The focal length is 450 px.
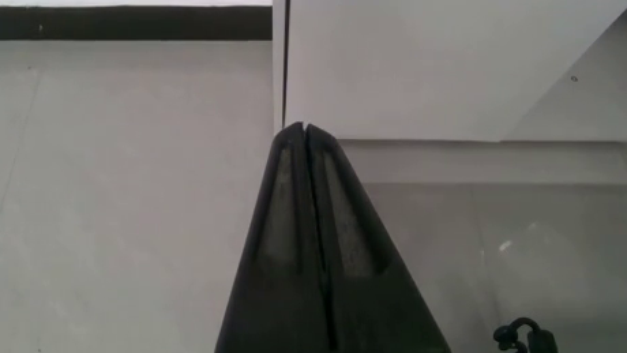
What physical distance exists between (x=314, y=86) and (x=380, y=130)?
0.113 metres

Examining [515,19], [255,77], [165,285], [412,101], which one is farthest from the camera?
[255,77]

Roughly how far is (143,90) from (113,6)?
0.460 ft

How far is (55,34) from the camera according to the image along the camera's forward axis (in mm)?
694

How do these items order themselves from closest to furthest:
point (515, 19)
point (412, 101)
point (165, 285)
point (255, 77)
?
point (515, 19) → point (412, 101) → point (165, 285) → point (255, 77)

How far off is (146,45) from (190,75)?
10.0 centimetres

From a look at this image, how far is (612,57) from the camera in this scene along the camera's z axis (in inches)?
23.52

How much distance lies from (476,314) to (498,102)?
0.288 metres

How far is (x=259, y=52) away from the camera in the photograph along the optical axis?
74.0cm

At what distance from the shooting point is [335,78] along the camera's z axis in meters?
0.427

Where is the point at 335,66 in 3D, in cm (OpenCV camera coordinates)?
(1.9, -10.2, 41.0)

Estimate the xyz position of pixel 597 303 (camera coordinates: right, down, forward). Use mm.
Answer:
(370, 166, 628)

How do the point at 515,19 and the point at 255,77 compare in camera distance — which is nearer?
the point at 515,19

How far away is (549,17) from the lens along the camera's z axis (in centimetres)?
37.1

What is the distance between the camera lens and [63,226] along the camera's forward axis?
585 mm

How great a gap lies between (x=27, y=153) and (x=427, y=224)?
596 millimetres

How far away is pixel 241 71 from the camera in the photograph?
2.367 ft

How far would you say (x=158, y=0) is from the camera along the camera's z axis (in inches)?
26.09

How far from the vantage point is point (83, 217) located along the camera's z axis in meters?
0.593

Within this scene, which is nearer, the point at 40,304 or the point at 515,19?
the point at 515,19

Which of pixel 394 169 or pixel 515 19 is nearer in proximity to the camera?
pixel 515 19

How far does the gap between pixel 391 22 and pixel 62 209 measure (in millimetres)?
507

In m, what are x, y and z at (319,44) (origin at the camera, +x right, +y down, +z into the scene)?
(0.004, -0.114, 0.384)
